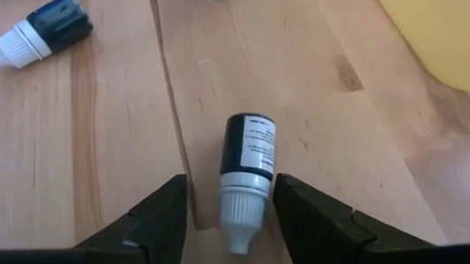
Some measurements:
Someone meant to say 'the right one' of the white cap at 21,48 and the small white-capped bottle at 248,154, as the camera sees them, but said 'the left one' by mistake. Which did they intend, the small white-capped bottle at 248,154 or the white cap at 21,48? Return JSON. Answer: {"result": "the small white-capped bottle"}
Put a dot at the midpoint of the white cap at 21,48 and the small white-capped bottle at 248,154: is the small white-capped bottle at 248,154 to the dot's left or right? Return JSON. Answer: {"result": "right"}
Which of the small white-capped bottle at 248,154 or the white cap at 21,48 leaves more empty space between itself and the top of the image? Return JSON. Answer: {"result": "the small white-capped bottle"}
